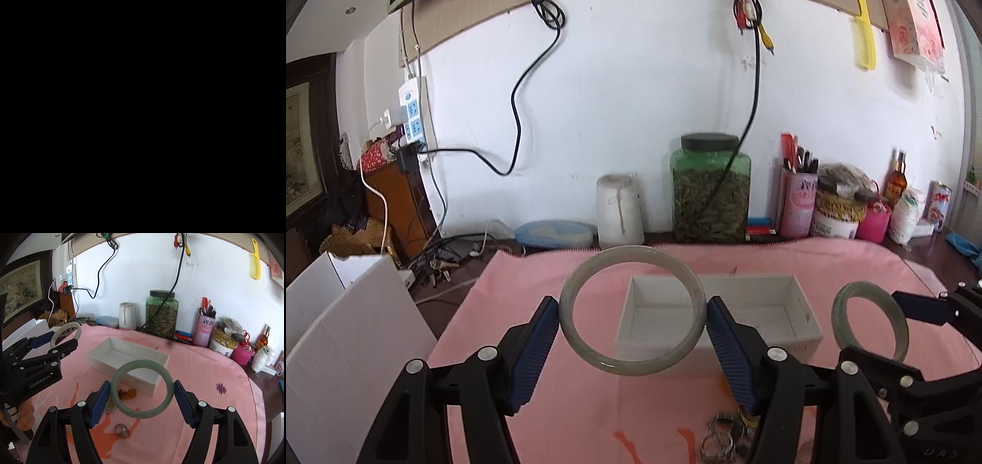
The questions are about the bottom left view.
Of the pink cloth at (204,380) and the spot at pixel (197,323), the one with the larger depth is the spot at pixel (197,323).
Along the camera's viewing axis, the spot at pixel (161,368) is 13 centimetres out.
The spot at pixel (152,301) is at a depth of 33 centimetres.
